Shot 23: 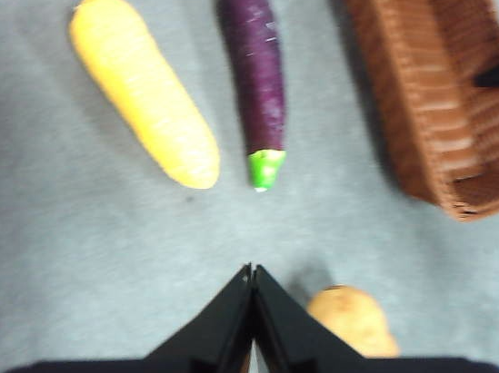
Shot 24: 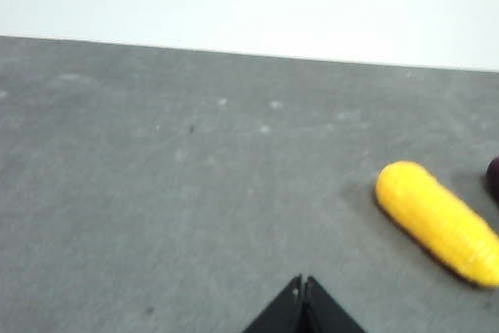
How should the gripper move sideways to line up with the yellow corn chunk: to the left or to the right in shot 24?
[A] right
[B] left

[A]

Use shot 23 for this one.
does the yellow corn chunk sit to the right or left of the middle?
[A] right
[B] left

[B]

